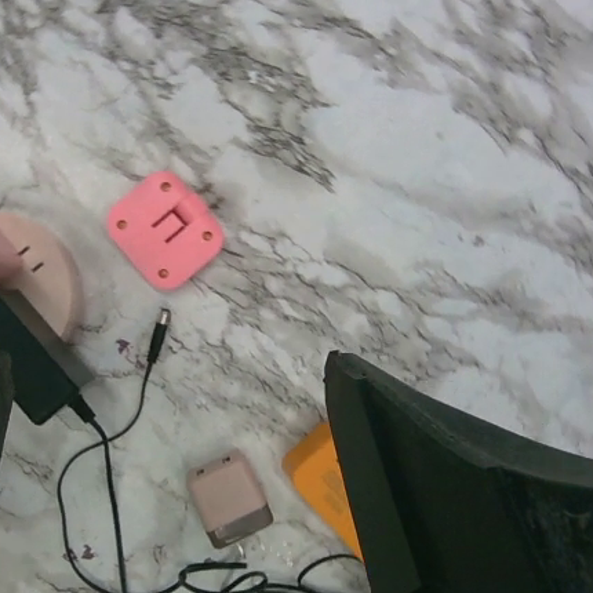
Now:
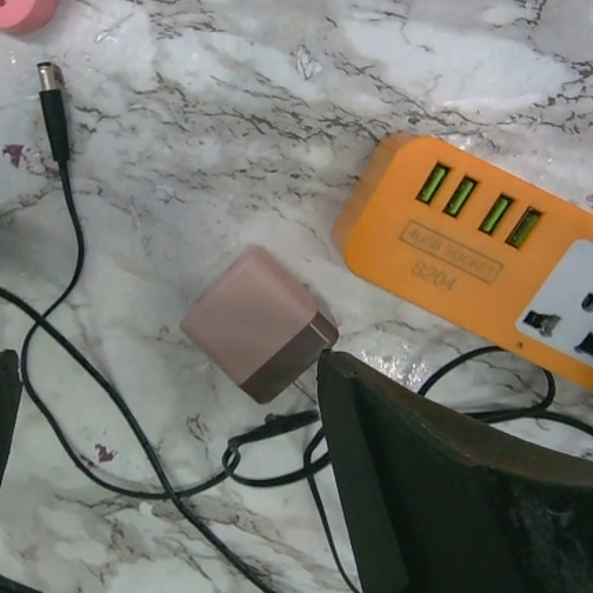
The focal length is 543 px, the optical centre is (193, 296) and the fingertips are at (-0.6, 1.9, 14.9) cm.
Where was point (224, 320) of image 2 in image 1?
[215, 489]
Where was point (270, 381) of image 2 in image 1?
[226, 535]
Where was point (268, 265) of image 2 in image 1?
[244, 463]
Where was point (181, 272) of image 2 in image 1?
[190, 450]
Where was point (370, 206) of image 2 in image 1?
[313, 456]
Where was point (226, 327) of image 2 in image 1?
[215, 494]
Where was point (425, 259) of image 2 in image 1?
[331, 493]
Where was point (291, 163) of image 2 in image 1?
[274, 412]
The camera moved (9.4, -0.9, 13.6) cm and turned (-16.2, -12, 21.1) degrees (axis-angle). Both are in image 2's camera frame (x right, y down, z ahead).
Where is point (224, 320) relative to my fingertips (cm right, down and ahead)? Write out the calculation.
Same point in image 1: (215, 489)
Lens distortion: small
Corrected for the turn = (215, 489) rotated by (16.2, 12, -21.1) degrees = (366, 294)
Shift in x = 366 − 224 = 142 px
Pixels from centre = 366 − 193 = 173 px
Depth = (focal length × move right − pixels from centre × move ahead) ÷ shift = (543 × 9.4 − 173 × 13.6) ÷ 142 = (5104.2 − 2352.8) ÷ 142 = 2751.4 ÷ 142 = 19.4 cm
Right of the camera = (x − centre x) × depth ÷ focal length = (224 − 193) × 19.4 ÷ 543 = 1.1 cm
Down from the camera = (y − centre y) × depth ÷ focal length = (320 − 296) × 19.4 ÷ 543 = 0.9 cm
Offset = (right, down, depth) − fingertips = (1.1, 0.9, 19.4) − (-0.6, 1.9, 14.9) = (1.7, -1.0, 4.5) cm
Between the fingers? no
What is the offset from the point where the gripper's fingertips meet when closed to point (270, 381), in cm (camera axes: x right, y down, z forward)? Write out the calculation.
Same point in image 1: (226, 535)
Lens distortion: small
Corrected for the turn = (226, 535) rotated by (16.2, 12, -21.1) degrees = (390, 331)
Shift in x = 390 − 270 = 120 px
Pixels from centre = 390 − 193 = 197 px
Depth = (focal length × move right − pixels from centre × move ahead) ÷ shift = (543 × 9.4 − 197 × 13.6) ÷ 120 = (5104.2 − 2679.2) ÷ 120 = 2425 ÷ 120 = 20.2 cm
Right of the camera = (x − centre x) × depth ÷ focal length = (270 − 193) × 20.2 ÷ 543 = 2.9 cm
Down from the camera = (y − centre y) × depth ÷ focal length = (381 − 296) × 20.2 ÷ 543 = 3.2 cm
Offset = (right, down, depth) − fingertips = (2.9, 3.2, 20.2) − (-0.6, 1.9, 14.9) = (3.5, 1.3, 5.3) cm
Between the fingers? no
